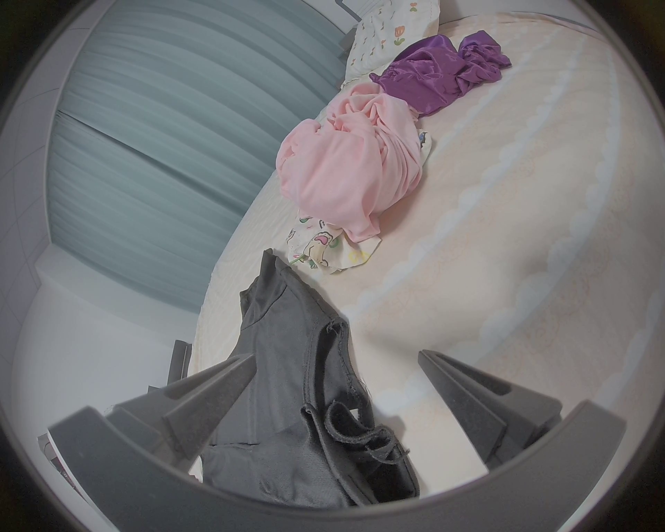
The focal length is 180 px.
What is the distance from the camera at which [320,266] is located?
0.17 m

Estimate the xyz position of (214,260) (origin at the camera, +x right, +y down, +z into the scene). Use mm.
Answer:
(-1282, -67, 1750)

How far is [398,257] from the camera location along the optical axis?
0.15 m

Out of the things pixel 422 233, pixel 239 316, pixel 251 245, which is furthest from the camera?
pixel 251 245

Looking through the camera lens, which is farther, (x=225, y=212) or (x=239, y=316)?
(x=225, y=212)

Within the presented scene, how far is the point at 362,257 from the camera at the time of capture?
0.17 meters

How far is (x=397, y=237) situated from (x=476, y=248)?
0.07 meters

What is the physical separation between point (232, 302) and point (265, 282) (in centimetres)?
26.6

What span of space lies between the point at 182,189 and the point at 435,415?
1.89 meters

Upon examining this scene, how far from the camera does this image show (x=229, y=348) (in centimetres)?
35.7

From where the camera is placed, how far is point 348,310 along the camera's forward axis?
0.16 meters

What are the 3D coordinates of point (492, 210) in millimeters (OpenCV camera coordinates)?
(114, -40, 98)

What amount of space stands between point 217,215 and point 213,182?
31.2 centimetres

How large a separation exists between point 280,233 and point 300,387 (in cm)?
30.9

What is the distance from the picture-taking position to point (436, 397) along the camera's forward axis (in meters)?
0.08

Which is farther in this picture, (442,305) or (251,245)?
(251,245)

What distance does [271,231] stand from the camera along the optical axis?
17.51 inches

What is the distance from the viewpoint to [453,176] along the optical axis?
5.17 inches

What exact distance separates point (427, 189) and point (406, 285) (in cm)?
9.3

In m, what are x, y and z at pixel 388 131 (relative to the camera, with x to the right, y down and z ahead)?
(0.055, -0.131, 0.144)

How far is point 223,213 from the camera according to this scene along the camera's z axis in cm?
143.5

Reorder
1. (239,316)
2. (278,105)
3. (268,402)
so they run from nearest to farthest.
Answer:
(268,402) < (239,316) < (278,105)

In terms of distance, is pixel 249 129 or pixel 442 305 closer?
pixel 442 305
